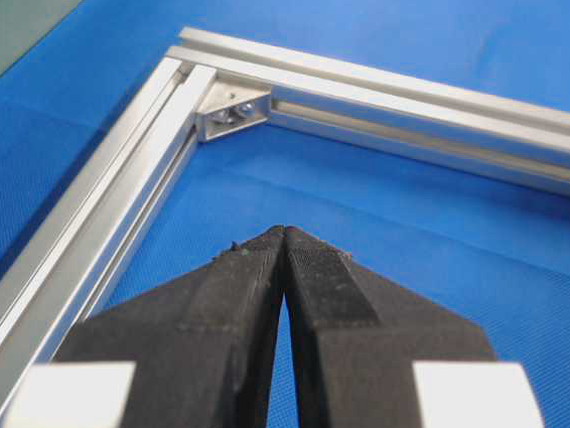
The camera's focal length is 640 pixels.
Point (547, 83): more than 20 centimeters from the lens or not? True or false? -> true
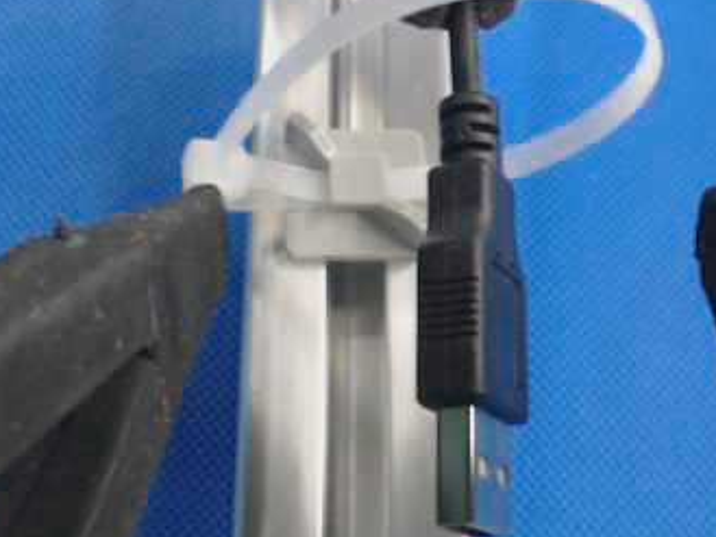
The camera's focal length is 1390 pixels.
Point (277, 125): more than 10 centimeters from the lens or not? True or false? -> true
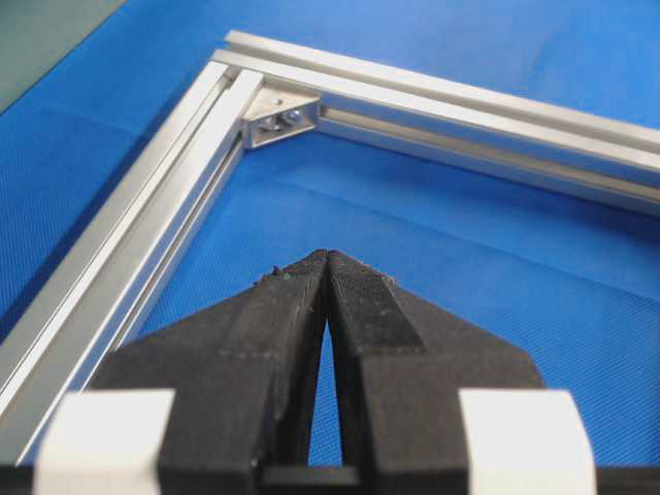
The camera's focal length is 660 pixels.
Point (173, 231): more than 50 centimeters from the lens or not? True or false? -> false
